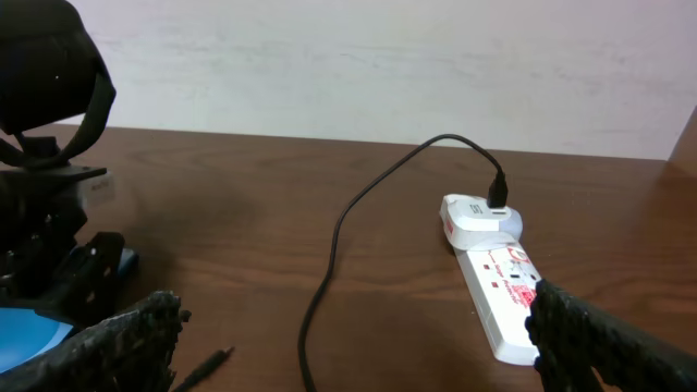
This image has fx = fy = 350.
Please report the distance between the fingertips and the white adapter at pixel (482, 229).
0.279 m.
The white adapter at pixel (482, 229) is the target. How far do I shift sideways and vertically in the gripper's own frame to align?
Right 0.131 m, down 0.100 m.
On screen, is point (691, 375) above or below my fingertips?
Below.
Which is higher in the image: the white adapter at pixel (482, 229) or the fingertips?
The white adapter at pixel (482, 229).
